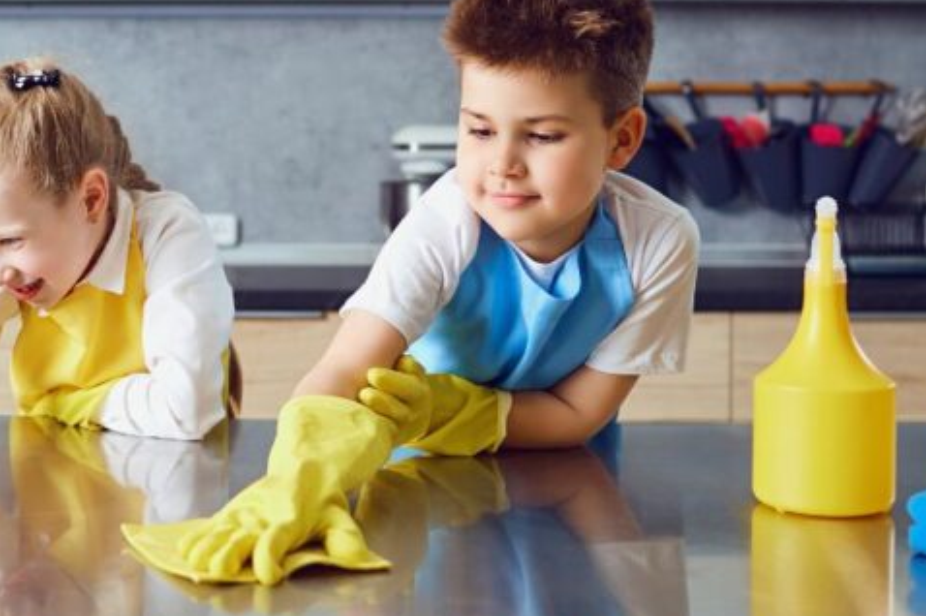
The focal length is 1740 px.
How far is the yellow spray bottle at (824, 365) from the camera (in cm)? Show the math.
Edge pixels: (824, 197), (824, 518)
Real size ≈ 22.1 cm
Size in pixels = 518 − 197 = 321 px
Depth = focal length × real size / size in pixels = 1740 × 22.1 / 321 = 119.8 cm
